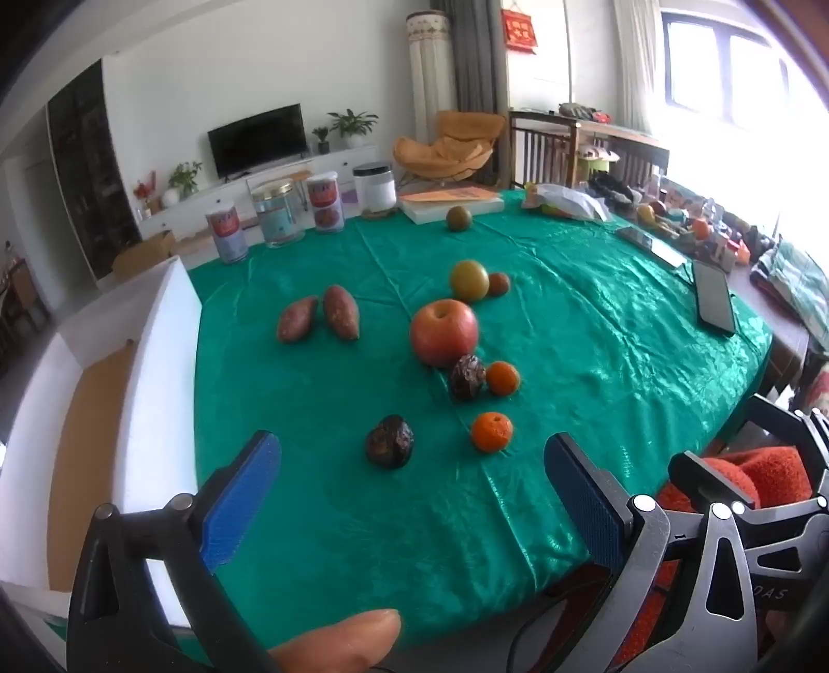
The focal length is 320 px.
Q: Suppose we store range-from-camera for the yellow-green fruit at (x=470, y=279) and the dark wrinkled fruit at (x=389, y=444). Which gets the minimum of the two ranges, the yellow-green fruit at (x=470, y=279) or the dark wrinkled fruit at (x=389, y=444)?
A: the dark wrinkled fruit
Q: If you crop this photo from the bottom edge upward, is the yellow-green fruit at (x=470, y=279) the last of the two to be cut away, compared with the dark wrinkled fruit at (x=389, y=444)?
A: yes
